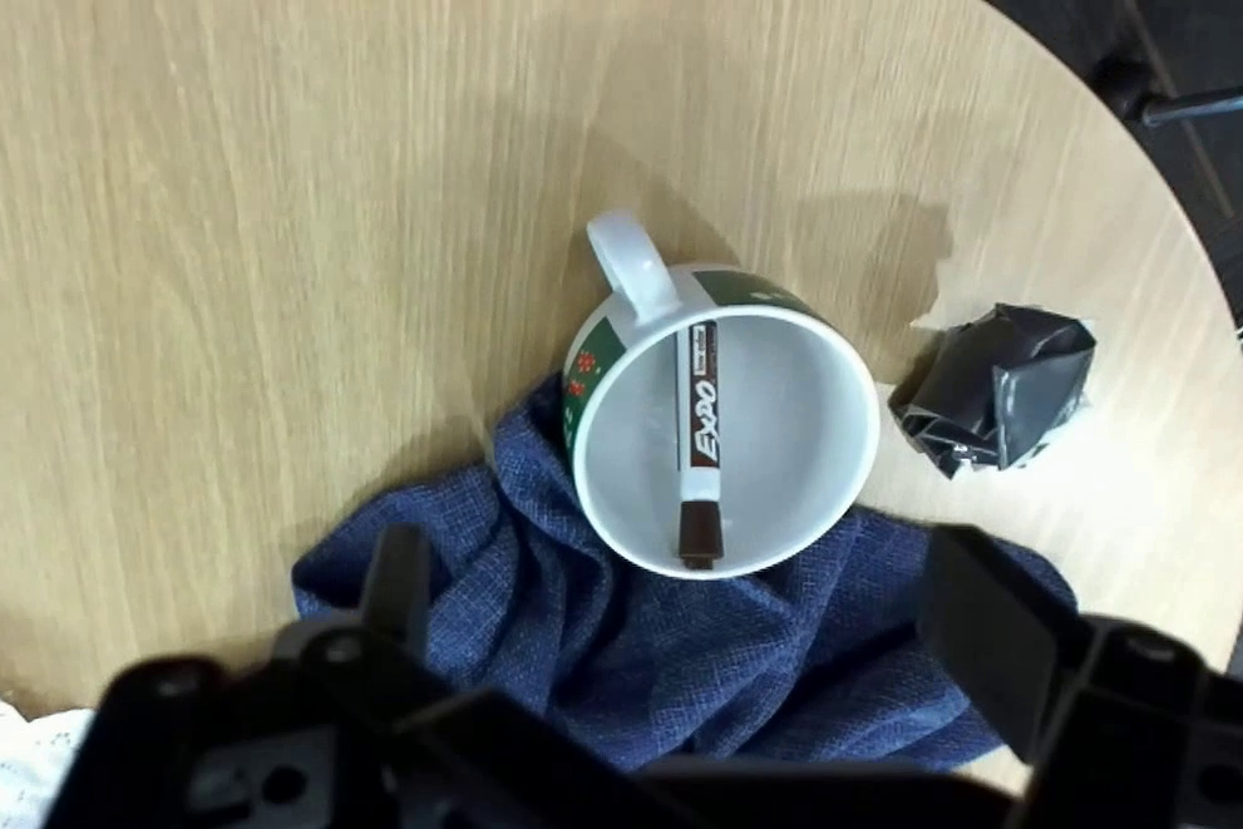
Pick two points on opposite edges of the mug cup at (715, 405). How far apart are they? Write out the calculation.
Real size ≈ 12.3 cm
Edge pixels: (564, 379), (878, 434)
Size in pixels = √((878 − 564)² + (434 − 379)²) = 319 px
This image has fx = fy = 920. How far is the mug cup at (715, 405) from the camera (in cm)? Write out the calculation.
Distance from the camera = focal length × real size ÷ size in pixels = 920 × 12.3 ÷ 319 = 35.5 cm
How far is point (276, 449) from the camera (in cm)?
43.8
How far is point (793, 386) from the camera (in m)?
0.393
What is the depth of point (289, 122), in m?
0.369
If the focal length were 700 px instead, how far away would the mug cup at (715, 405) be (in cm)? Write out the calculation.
Distance from the camera = focal length × real size ÷ size in pixels = 700 × 12.3 ÷ 319 = 27.0 cm
